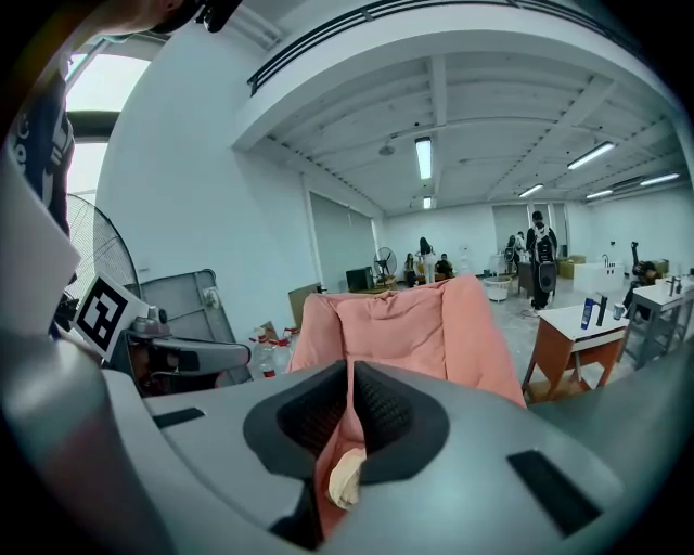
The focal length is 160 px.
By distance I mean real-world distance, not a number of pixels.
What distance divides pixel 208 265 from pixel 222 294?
0.926ft

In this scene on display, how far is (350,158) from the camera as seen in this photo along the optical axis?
238.3cm

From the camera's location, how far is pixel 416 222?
5062 millimetres

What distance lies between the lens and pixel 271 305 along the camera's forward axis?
5.632 ft

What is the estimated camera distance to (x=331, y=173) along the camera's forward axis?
2790mm

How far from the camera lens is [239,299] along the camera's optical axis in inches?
54.06

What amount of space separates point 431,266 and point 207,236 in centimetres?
503.2

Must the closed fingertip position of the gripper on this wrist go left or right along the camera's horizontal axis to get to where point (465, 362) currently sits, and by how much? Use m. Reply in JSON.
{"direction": "right", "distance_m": 0.334}

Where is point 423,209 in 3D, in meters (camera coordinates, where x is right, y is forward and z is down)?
(2.396, 4.927, -2.288)

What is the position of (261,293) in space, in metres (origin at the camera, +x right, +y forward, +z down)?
(-0.941, 1.614, 0.151)

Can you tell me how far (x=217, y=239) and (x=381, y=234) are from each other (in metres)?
4.703

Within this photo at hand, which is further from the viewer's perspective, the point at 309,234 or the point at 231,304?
the point at 309,234

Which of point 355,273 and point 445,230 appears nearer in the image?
point 355,273

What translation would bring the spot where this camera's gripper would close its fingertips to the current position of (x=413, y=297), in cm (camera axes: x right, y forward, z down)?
(22.1, 43.1, 1.0)

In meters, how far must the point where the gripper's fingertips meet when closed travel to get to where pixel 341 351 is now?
0.497

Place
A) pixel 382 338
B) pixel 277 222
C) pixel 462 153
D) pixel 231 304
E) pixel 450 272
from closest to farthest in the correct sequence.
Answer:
pixel 382 338, pixel 231 304, pixel 277 222, pixel 462 153, pixel 450 272

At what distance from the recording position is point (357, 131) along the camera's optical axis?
1.722 m

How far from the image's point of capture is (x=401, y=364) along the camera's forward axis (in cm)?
51.0

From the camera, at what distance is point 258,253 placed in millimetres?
1612

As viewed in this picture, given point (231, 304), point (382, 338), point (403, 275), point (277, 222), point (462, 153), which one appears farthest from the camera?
point (403, 275)

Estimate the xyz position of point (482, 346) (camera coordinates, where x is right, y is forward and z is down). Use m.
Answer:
(0.357, 0.358, 0.183)

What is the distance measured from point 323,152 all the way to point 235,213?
1.638m

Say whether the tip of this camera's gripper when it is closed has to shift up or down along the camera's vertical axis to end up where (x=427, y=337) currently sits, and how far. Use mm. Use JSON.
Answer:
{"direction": "down", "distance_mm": 140}

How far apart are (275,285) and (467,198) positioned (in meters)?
5.796

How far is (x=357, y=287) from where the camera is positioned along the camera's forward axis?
3161mm

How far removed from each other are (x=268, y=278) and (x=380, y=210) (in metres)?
4.587
